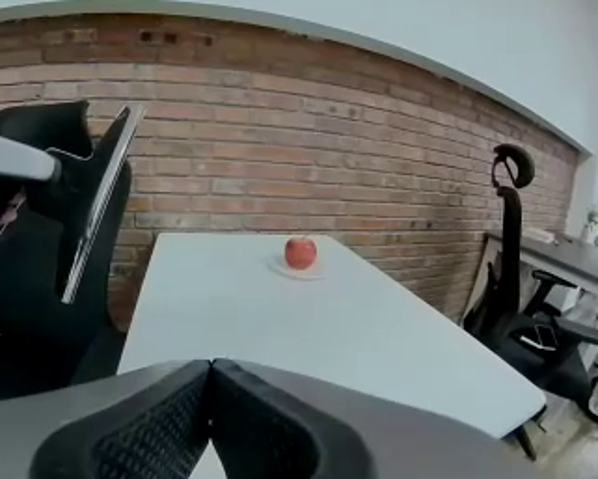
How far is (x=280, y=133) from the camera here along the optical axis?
94.2 cm

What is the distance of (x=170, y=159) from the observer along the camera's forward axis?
31.82 inches

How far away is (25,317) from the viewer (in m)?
0.547

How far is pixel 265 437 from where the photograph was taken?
7.7 centimetres

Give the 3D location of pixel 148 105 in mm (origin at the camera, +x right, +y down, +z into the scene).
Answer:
(-446, -423, 729)

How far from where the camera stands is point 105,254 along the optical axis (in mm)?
604

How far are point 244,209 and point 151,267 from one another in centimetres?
43.2

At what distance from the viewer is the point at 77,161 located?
18.3 cm

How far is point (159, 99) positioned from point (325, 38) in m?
0.594

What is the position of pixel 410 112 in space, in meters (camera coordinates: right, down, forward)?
(0.489, -0.516, 1.153)

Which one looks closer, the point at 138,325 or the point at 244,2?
the point at 138,325

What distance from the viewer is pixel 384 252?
1.303 meters

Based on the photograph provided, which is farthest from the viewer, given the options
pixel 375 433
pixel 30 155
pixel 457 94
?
pixel 457 94

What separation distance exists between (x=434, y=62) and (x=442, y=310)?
50.91 inches

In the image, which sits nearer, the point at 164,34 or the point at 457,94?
the point at 164,34

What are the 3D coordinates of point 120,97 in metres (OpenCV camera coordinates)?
(-0.525, -0.444, 0.684)

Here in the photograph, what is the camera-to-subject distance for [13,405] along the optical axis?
4.4cm

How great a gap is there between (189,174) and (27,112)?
530 mm

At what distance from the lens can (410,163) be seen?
1.223 m

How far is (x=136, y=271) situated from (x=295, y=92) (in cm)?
83.8

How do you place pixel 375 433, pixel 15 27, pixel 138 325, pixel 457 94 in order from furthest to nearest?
pixel 457 94 > pixel 15 27 > pixel 138 325 > pixel 375 433

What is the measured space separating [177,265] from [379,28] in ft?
3.219

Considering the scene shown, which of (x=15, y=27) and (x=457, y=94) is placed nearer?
(x=15, y=27)
